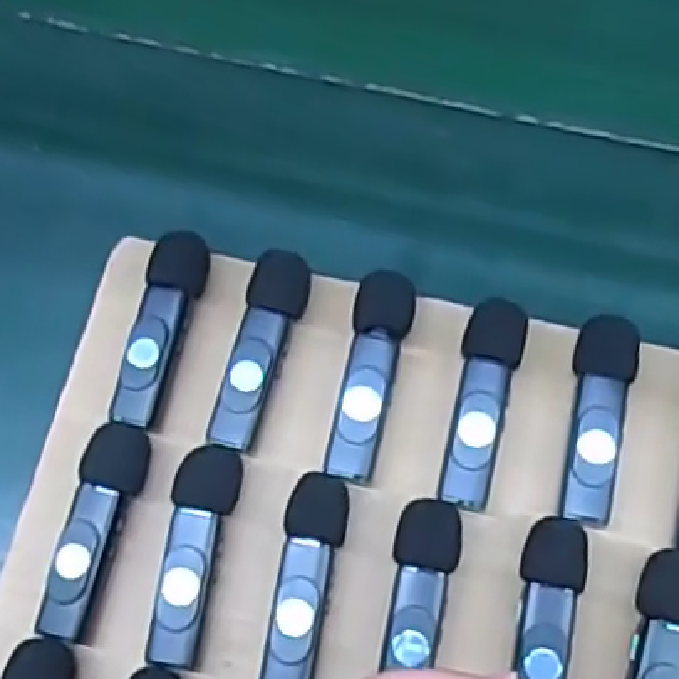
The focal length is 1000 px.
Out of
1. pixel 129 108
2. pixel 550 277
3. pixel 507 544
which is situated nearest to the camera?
pixel 507 544

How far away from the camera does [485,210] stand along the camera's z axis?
0.341 metres

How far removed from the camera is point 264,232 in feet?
1.116

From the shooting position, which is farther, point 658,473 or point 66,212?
point 66,212

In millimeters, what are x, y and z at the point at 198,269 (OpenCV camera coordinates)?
(-46, -23, 328)

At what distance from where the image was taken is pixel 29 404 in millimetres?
326

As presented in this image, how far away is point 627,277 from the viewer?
13.05 inches

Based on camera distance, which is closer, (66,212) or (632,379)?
(632,379)

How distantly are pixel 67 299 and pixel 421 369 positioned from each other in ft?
0.395

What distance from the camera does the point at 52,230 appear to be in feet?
1.141

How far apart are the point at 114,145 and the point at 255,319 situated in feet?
0.308

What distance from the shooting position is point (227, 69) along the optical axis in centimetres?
37.9

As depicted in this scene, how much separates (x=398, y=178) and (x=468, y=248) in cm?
3.6

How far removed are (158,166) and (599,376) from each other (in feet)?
0.550

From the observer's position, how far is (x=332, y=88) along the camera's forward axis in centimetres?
37.2

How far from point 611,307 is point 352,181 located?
3.85 inches

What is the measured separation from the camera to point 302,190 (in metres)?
0.347

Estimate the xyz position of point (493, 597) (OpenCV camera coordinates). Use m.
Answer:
(0.045, 0.076, 0.291)

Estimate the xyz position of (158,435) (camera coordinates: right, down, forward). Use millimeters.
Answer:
(-57, 30, 315)

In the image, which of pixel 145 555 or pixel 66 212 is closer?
pixel 145 555

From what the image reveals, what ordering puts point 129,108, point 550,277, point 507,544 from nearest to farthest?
point 507,544 < point 550,277 < point 129,108

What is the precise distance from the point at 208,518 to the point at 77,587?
42mm

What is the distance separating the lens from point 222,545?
11.96 inches
